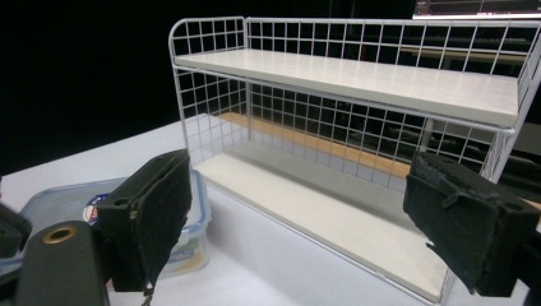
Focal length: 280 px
the spot at pixel x=461, y=77 depth estimate (centimetres) ... 30.0
farther target (the spot at pixel x=111, y=154, the spot at pixel x=425, y=188) ... spot at pixel x=111, y=154
distance camera to the spot at pixel x=235, y=175 (centimetres) ... 46.4
